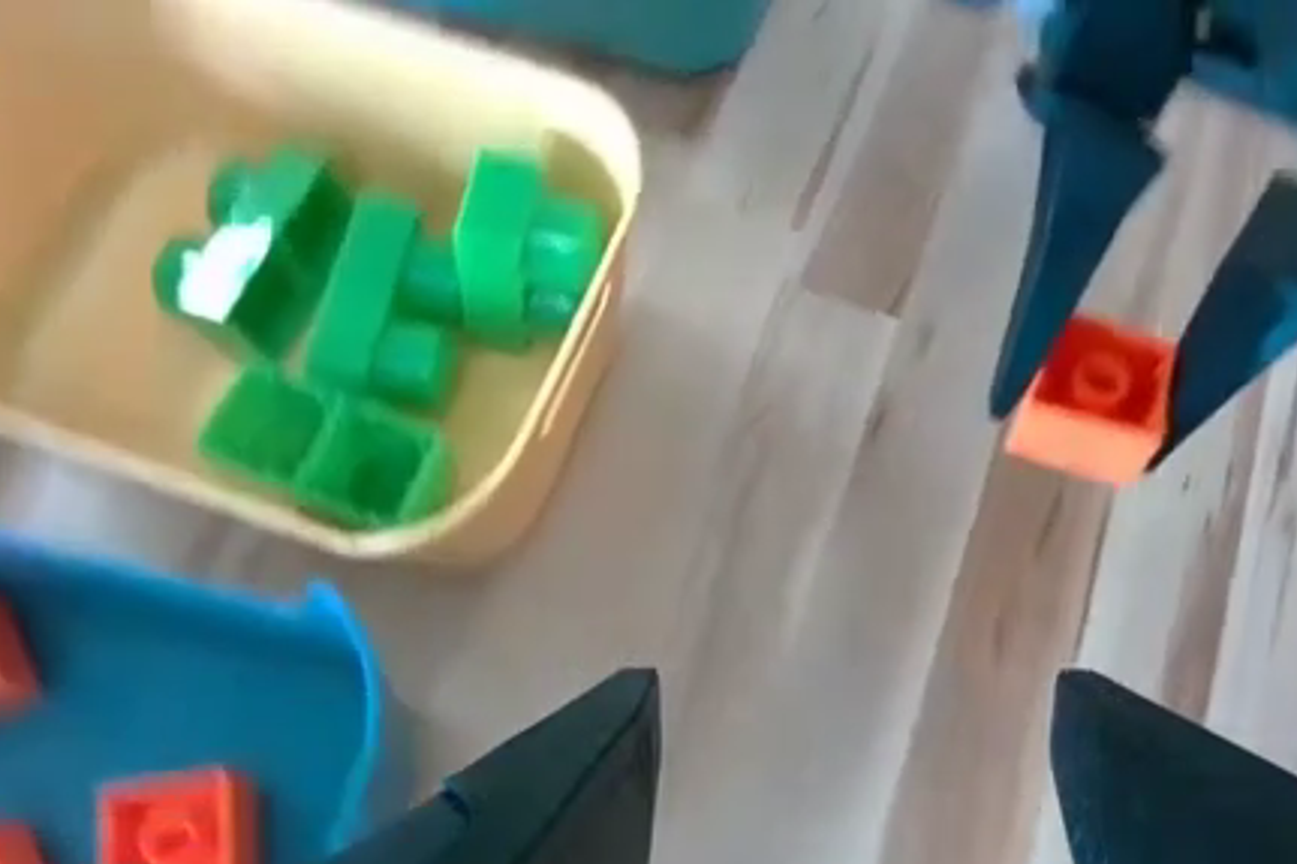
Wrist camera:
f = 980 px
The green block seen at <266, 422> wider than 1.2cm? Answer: Yes
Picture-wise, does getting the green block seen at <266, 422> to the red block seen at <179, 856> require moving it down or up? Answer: Down
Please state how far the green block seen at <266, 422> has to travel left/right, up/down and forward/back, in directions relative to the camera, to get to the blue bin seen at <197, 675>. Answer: Left 3cm, down 7cm and forward 1cm
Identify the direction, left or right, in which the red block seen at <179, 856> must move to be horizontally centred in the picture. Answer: Right
